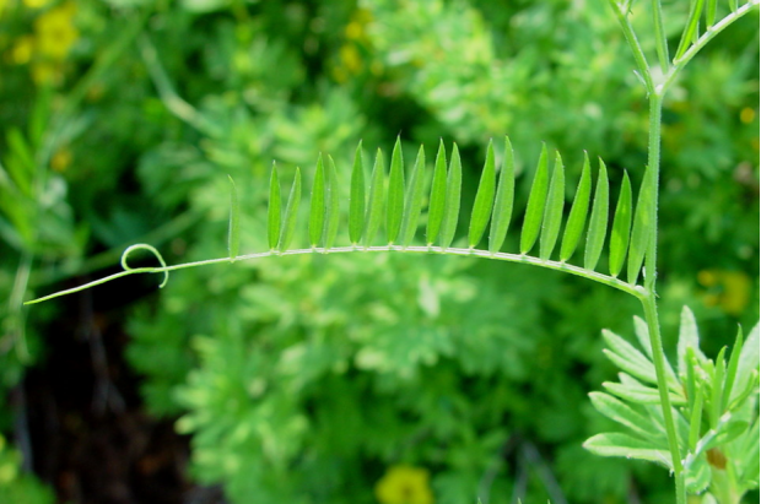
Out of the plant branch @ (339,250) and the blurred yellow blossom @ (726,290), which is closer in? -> plant branch
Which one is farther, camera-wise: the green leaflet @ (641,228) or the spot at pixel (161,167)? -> spot at pixel (161,167)
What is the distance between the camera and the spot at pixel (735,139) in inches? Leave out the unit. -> 17.6
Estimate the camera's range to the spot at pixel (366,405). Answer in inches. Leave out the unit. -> 20.2
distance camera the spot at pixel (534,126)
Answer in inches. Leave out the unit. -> 17.0
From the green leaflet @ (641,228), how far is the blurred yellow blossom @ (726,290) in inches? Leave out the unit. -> 11.2
